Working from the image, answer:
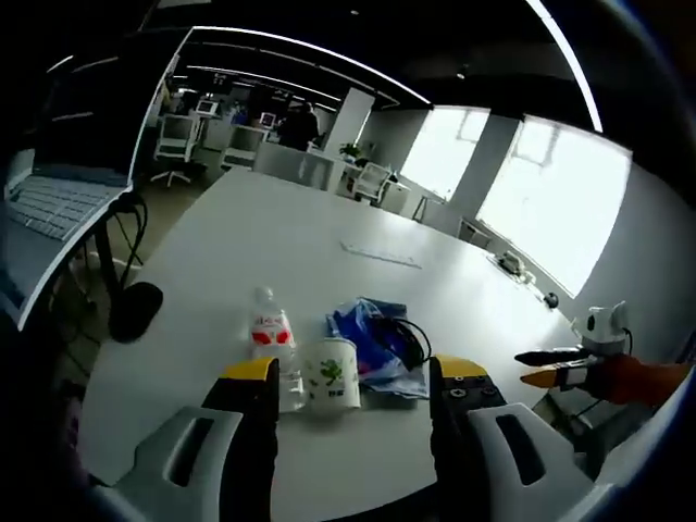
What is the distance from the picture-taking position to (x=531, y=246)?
2.14 m

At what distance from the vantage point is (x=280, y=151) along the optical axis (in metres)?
1.07

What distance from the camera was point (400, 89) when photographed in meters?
4.24

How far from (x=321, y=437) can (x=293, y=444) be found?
0.03 metres

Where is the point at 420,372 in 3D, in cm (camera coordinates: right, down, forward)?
(10.6, 18.2, 32.8)

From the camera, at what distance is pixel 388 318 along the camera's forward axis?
38.5 centimetres

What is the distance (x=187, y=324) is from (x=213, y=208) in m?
0.41

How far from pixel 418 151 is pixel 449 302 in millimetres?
4491

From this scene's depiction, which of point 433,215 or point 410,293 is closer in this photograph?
point 410,293

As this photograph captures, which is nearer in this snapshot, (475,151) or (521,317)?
(521,317)

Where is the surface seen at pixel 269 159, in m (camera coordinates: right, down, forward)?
(-0.447, -0.522, 1.061)

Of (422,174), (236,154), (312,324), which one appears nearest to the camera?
(312,324)

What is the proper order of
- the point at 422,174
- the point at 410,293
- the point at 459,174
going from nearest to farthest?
the point at 410,293, the point at 459,174, the point at 422,174

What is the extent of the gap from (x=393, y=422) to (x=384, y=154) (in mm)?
5875

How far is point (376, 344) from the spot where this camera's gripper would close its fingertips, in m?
0.20

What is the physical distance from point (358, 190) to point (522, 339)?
3.30m

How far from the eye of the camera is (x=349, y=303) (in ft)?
1.23

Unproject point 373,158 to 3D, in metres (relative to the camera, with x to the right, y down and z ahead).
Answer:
(0.502, -2.708, 5.730)

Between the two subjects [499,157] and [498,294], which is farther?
[499,157]

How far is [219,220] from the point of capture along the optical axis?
19.61 inches

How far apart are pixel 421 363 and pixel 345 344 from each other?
0.17 m

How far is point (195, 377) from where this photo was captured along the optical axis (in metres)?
0.19

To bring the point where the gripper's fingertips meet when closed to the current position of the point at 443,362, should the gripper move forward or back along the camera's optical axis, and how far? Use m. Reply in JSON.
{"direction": "back", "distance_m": 0.034}

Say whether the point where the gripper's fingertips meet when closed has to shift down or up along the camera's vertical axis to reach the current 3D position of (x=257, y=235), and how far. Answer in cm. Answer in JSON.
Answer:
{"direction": "up", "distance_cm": 10.8}

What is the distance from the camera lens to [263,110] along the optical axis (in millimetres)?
2645

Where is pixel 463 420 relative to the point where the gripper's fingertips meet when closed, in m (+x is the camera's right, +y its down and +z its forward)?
(0.037, 0.001, -0.070)

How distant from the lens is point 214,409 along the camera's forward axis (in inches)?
2.26
